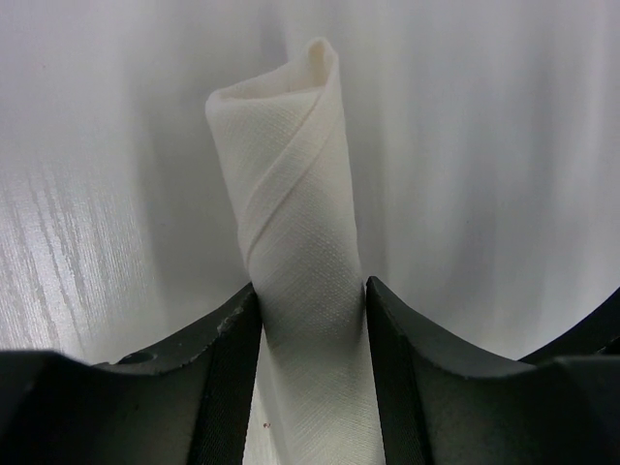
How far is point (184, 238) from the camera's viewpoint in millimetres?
135

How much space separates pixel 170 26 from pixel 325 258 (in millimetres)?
89

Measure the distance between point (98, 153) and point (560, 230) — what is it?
22.8 cm

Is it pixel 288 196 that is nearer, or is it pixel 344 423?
pixel 288 196

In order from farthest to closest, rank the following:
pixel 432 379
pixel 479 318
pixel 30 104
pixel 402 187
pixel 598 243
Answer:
pixel 598 243 → pixel 479 318 → pixel 402 187 → pixel 30 104 → pixel 432 379

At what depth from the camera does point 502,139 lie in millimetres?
182

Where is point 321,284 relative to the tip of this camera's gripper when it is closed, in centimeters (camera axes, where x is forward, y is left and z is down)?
(-2.2, -0.4, -0.2)

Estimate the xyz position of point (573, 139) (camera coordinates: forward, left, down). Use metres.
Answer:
(0.200, -0.137, -0.051)

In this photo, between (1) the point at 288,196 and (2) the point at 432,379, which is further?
(1) the point at 288,196

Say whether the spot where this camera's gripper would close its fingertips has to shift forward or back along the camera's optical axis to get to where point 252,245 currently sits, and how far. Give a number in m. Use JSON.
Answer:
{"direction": "back", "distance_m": 0.020}

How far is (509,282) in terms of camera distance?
204 millimetres

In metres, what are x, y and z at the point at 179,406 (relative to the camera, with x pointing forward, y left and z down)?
(0.060, 0.022, 0.028)

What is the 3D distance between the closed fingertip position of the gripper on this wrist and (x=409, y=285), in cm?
5.4

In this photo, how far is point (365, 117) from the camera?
0.152m

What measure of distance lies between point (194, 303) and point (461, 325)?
0.445 ft

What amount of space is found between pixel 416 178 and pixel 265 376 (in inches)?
4.18

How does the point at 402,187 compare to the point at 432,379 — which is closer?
the point at 432,379

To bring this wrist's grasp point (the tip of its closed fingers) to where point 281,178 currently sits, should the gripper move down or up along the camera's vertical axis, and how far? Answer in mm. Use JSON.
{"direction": "up", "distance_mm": 36}

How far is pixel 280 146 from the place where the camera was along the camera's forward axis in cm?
11.7

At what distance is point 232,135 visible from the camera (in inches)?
4.69

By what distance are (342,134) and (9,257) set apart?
0.366 feet

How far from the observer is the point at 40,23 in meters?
0.108

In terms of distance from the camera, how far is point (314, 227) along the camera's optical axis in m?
0.123

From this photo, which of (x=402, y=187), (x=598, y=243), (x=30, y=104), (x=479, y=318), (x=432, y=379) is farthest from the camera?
(x=598, y=243)

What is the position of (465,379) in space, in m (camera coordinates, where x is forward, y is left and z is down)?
(0.048, -0.019, 0.018)

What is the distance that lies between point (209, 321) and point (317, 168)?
0.183 feet

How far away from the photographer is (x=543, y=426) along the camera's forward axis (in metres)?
0.037
